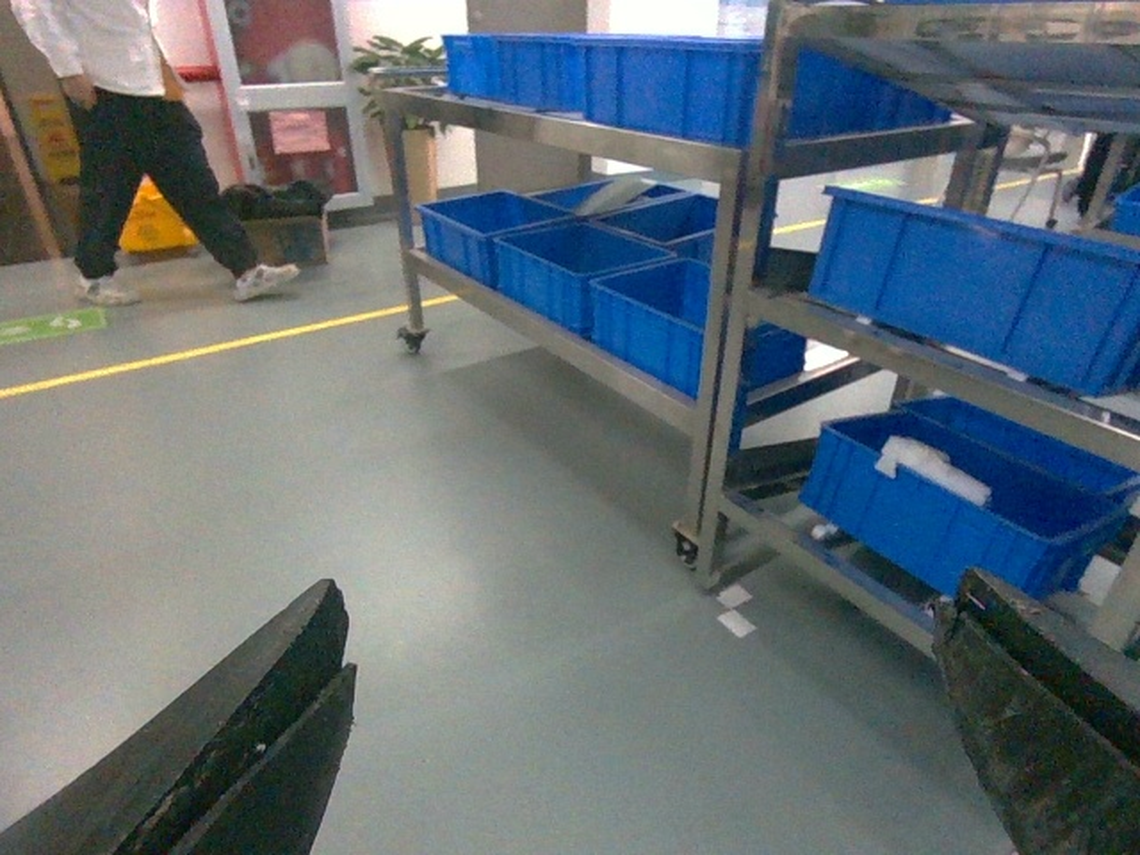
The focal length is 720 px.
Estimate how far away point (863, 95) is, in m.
1.348
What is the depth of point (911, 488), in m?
1.196
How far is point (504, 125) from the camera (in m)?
1.686
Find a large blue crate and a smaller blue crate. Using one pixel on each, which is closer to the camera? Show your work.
Large blue crate: at (1055, 294), depth ≈ 87.7 cm
Smaller blue crate: at (449, 230), depth ≈ 214.8 cm
Depths: 87.7 < 214.8
Answer: large blue crate
